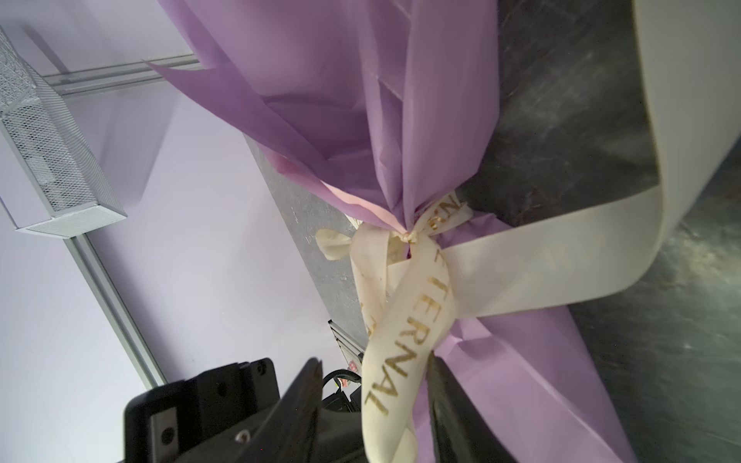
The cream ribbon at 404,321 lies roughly 0.8in from the fingertips.
